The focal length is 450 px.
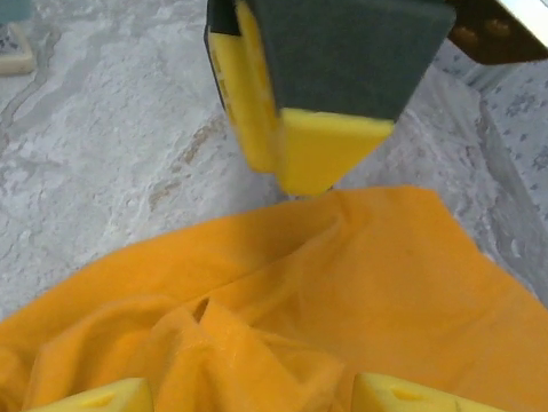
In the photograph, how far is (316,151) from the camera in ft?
0.442

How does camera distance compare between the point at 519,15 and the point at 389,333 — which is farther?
the point at 389,333

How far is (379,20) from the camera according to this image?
0.122 m

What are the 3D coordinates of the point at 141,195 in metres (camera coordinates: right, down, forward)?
(-0.087, -0.007, 0.288)

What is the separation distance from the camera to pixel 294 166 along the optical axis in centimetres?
14.0

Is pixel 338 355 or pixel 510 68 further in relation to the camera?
pixel 510 68

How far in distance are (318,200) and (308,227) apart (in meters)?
0.035

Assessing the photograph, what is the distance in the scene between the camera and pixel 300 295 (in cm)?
29.8

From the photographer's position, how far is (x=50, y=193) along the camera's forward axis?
25.4cm

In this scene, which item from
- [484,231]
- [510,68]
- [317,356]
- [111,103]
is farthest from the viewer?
[510,68]

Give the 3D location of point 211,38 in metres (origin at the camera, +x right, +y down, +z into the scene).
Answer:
(-0.026, -0.070, 0.188)

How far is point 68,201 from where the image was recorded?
0.257 metres

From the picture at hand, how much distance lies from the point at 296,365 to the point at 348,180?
247 millimetres

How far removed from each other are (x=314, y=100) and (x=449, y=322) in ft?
1.019

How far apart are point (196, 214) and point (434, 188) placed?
30.9 centimetres

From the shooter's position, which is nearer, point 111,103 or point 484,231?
point 111,103

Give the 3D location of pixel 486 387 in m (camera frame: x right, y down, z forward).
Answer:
(0.173, 0.148, 0.364)

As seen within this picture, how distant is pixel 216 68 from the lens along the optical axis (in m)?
0.197

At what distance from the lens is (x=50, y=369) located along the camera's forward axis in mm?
174

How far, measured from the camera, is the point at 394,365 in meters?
0.320

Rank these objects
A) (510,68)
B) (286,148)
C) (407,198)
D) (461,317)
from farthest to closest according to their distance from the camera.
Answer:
(510,68) > (407,198) > (461,317) > (286,148)

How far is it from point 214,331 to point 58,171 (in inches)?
5.87

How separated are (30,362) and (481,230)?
471 mm
